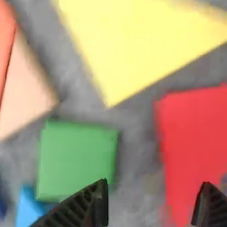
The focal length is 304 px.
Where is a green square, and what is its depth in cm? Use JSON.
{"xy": [77, 157], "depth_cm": 14.2}
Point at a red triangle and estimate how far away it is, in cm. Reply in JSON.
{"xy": [211, 134], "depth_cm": 14.4}
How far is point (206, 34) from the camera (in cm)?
13.5
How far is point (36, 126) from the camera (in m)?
0.146
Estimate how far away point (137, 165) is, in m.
0.153
